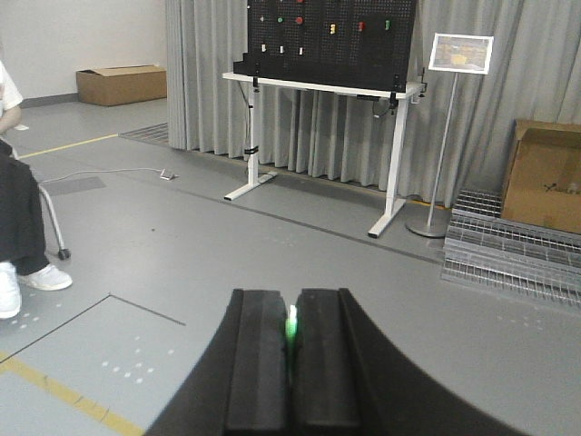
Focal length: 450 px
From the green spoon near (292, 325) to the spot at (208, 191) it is 3.05 m.
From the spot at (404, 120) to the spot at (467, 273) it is 0.91 m.
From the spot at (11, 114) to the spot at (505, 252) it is 2.41 m.
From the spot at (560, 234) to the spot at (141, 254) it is 2.10 m.
